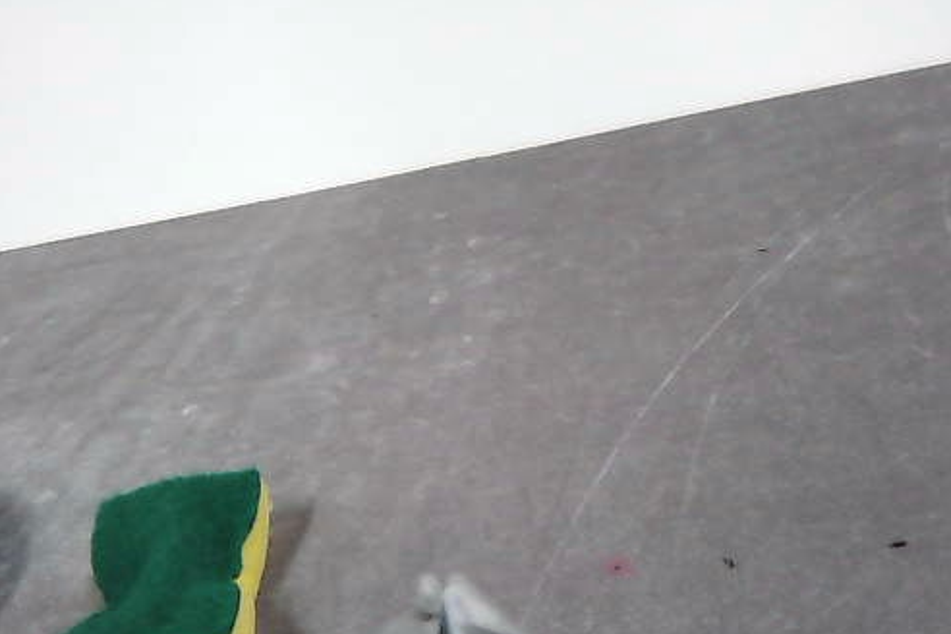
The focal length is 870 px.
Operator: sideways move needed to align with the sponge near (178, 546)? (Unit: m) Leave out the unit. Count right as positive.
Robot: -0.098
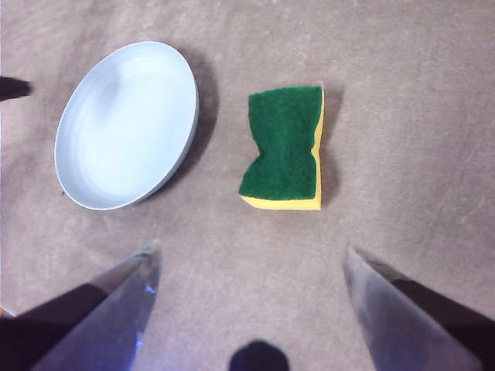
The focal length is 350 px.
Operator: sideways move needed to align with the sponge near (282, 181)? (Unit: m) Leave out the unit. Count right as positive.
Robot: 0.024
